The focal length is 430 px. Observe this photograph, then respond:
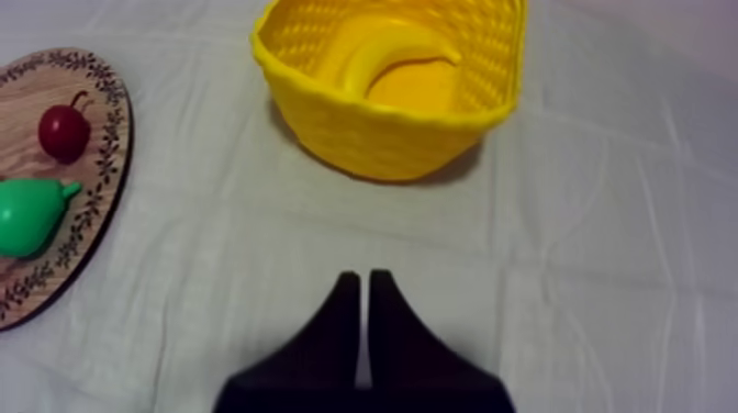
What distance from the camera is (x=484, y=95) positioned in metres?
0.325

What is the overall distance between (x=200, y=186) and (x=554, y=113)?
33.8 cm

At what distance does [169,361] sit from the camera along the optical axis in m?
0.258

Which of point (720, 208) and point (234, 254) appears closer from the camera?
point (234, 254)

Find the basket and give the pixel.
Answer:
[384, 141]

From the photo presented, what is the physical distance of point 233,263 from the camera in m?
0.296

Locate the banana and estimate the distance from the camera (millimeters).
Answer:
[386,48], 396 millimeters

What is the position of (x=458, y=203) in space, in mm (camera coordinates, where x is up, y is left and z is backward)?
(3, -62, -343)

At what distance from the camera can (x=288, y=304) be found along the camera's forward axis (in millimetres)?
290

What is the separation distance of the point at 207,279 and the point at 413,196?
0.562ft

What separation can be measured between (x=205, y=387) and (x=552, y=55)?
0.472m

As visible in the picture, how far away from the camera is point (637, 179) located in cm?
38.5

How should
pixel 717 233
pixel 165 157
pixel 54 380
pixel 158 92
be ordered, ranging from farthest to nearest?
1. pixel 717 233
2. pixel 158 92
3. pixel 165 157
4. pixel 54 380

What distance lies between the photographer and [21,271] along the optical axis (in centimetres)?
25.5

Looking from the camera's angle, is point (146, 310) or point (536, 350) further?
point (536, 350)

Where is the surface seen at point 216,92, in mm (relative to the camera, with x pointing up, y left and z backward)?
(104, 148, -355)

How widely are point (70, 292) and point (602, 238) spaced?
1.480ft

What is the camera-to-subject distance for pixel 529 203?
1.159 feet

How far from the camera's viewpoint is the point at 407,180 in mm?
344
